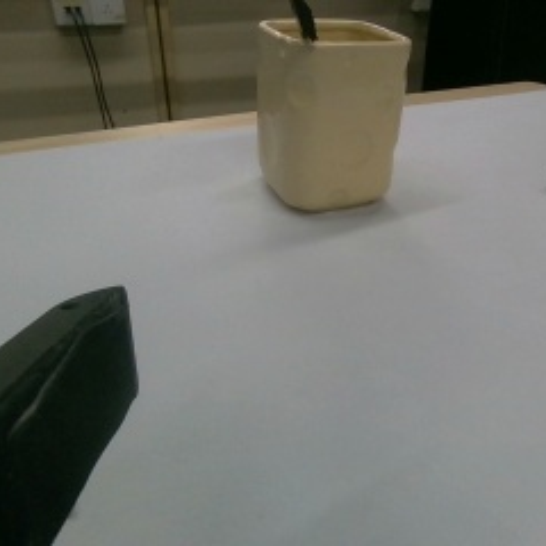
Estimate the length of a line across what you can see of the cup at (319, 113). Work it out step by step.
Actual span ~ 9.5 cm
Edge pixels: (258, 113), (401, 113)
Span in the image = 401 - 258 = 143 px
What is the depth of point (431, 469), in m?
0.184
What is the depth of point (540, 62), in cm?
136.4
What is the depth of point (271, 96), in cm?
31.0
